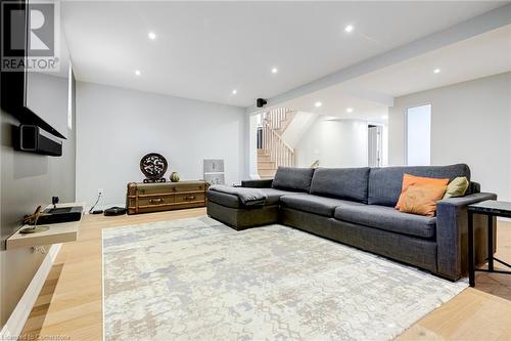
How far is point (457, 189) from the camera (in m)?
2.170
